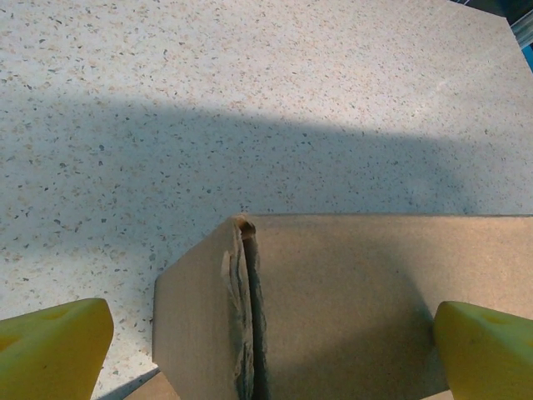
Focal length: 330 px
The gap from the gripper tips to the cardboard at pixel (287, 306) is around 2cm.
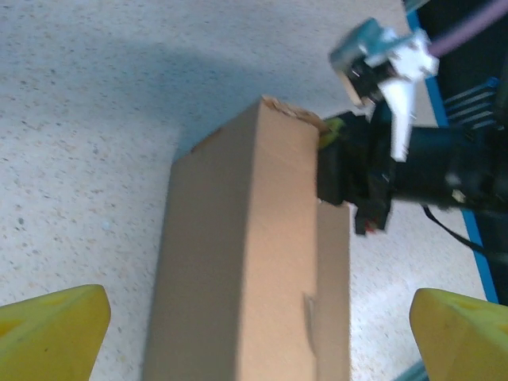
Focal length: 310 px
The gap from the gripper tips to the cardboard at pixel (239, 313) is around 9cm.
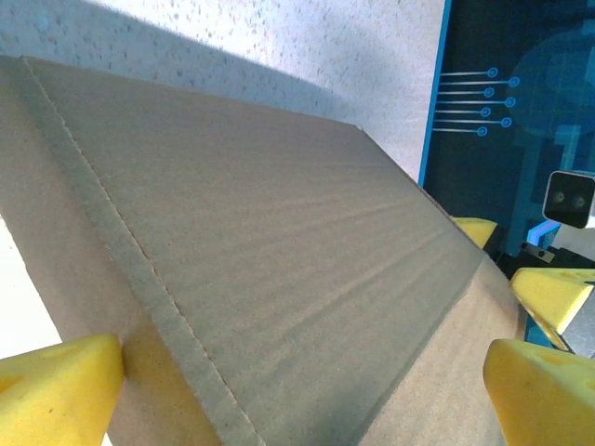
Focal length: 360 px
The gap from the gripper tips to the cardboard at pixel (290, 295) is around 3cm.
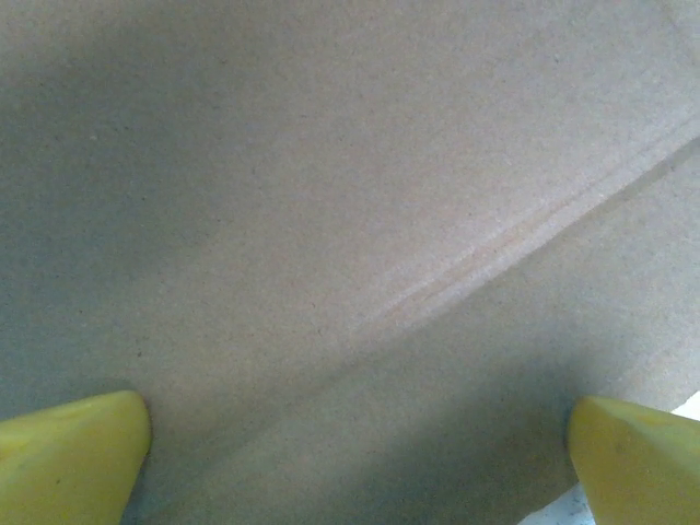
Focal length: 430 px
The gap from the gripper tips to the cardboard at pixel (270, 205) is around 5cm.
